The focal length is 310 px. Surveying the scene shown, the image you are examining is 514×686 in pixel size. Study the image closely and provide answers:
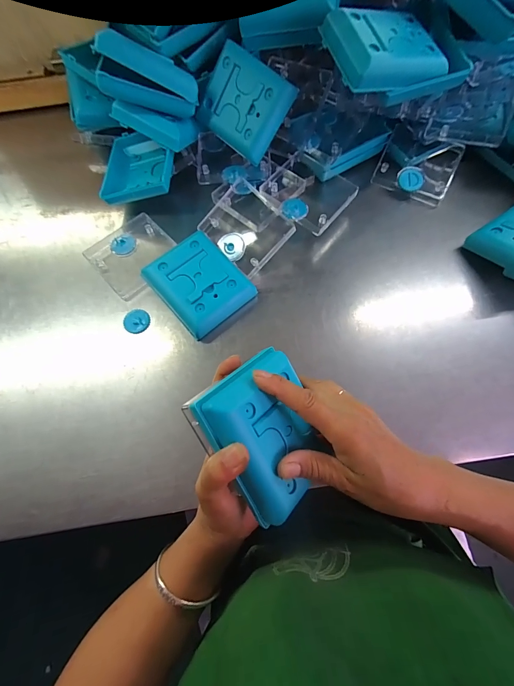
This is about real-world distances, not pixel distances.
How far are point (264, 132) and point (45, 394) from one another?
1.325 feet

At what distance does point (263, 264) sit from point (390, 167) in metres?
0.233

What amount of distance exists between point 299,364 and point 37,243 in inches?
15.15

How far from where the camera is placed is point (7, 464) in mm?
315

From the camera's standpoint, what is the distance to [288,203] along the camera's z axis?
1.277 ft

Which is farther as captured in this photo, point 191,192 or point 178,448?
point 191,192

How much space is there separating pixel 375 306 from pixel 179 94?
1.117 ft

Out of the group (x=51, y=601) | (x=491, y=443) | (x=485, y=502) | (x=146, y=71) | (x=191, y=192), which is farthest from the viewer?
(x=51, y=601)

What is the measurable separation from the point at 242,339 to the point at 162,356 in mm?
94

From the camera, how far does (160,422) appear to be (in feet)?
1.072

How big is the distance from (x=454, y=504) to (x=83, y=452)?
0.334 metres

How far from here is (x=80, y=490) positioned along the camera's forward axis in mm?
308

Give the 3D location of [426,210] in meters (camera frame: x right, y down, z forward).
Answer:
(0.230, -0.179, 0.417)

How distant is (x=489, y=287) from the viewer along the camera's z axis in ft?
1.226

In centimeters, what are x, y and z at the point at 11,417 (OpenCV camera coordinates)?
(-26.4, 8.0, 33.1)

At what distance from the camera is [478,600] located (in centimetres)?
20.5

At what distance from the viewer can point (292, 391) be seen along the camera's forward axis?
0.757ft

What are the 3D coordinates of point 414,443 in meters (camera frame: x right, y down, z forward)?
(0.160, 0.102, 0.311)

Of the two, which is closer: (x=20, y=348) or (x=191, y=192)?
(x=20, y=348)

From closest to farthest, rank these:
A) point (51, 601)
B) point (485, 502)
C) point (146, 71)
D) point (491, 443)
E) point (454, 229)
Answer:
point (485, 502) < point (491, 443) < point (146, 71) < point (454, 229) < point (51, 601)

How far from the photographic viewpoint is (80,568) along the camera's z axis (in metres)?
1.147

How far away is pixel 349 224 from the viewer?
16.39 inches

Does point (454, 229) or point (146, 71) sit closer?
point (146, 71)
